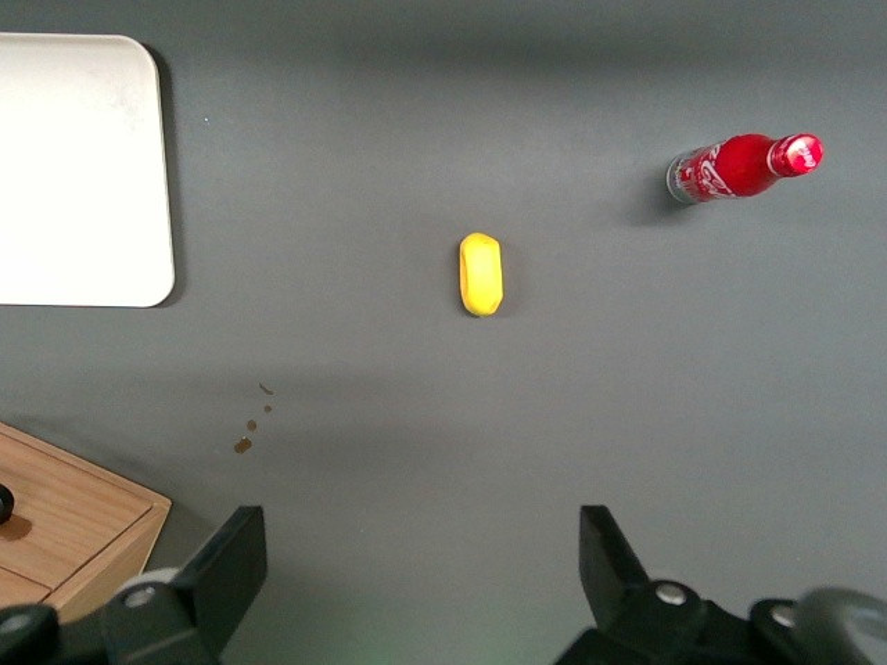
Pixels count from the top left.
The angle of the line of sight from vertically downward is 11°.
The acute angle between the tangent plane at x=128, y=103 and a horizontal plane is 0°.
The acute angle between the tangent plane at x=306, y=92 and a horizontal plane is 0°.
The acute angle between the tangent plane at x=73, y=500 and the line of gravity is 0°.
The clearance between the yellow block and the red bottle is 0.174 m.
